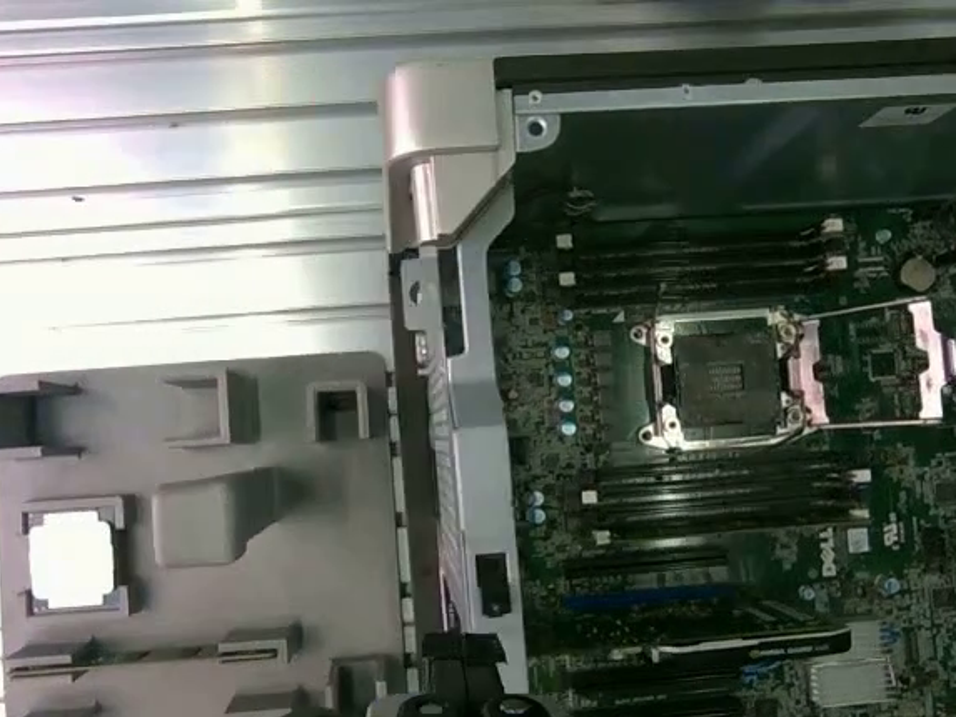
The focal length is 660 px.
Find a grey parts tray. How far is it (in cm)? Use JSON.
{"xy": [197, 516], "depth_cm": 22.6}
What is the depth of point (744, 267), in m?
0.366
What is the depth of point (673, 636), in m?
0.298
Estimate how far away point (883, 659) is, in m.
0.355
